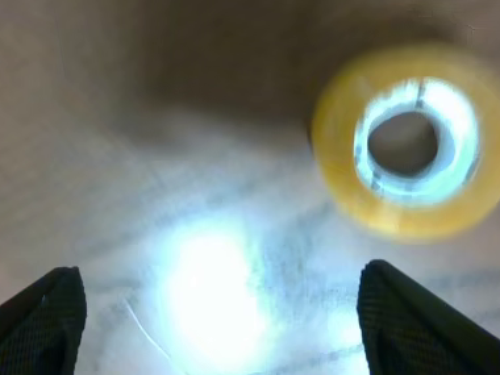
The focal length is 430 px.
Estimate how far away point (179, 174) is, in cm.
14.6
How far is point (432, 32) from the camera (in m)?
0.131
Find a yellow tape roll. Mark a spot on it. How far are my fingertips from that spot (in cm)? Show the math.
Where the fingertips would meet: pixel (217, 299), depth ≈ 9.5 cm
Yellow tape roll: pixel (428, 79), depth ≈ 12.3 cm
Forward = object depth - fingertip depth = 12.3 - 9.5 = 2.8 cm
Right of the fingertips ≈ 6.1 cm
Down from the fingertips ≈ -5.3 cm
Total distance = sqrt(forward^2 + right^2 + down^2) = sqrt(2.8^2 + 6.1^2 + (-5.3)^2) = 8.6 cm
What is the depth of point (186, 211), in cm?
14.9
